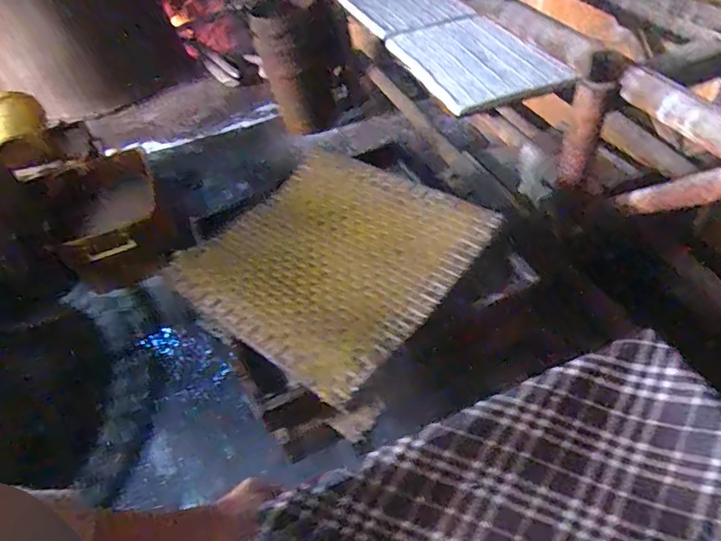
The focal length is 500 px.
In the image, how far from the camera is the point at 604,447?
61.1cm

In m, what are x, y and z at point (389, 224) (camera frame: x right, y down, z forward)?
(0.061, -0.097, 1.056)

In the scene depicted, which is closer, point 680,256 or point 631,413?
point 631,413

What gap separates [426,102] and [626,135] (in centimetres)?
112.3

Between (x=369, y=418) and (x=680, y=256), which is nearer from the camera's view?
(x=369, y=418)

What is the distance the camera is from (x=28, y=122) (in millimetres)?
1820

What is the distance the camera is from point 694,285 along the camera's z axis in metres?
1.207

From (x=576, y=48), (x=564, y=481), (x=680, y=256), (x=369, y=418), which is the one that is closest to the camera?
(x=564, y=481)

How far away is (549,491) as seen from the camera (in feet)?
1.938

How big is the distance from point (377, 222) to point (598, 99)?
519mm

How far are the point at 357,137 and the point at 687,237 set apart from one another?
1.637 meters

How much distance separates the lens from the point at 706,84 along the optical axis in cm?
119.5

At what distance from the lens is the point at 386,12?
1.871m

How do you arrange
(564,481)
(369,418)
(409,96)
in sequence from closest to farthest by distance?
(564,481) → (369,418) → (409,96)

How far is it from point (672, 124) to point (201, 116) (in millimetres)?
2387

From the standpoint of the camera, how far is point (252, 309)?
2.910 ft

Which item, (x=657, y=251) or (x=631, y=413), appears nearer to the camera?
(x=631, y=413)

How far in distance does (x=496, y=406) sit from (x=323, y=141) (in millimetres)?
2176

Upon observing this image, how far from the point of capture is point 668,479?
0.582 metres

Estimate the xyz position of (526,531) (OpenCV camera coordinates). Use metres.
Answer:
(0.191, 0.300, 0.575)

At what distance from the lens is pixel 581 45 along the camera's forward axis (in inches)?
42.73

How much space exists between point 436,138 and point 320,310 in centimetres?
163.1

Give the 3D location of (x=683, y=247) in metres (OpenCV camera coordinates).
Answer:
(0.773, -0.054, 1.195)
